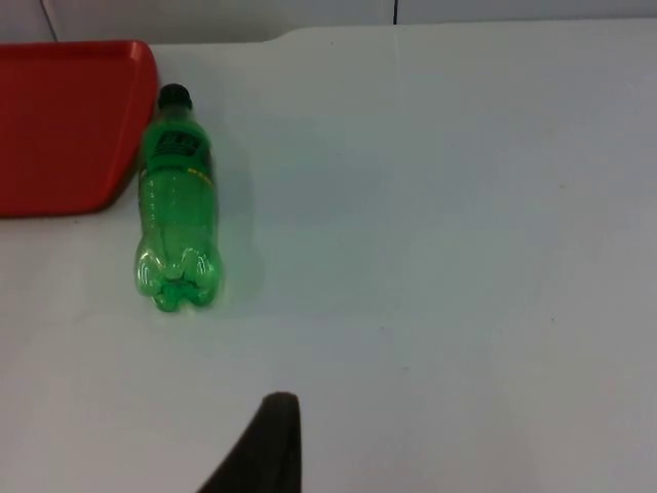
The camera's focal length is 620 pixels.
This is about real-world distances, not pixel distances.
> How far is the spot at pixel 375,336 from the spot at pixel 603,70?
0.418 m
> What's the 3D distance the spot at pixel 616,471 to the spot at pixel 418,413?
0.125 m
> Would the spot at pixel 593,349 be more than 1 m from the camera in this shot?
No
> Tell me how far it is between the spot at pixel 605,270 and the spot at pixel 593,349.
0.077 m
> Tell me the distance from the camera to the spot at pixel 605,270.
0.493 m
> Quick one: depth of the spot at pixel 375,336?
0.458 m
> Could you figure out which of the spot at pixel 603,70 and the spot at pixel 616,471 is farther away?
The spot at pixel 603,70
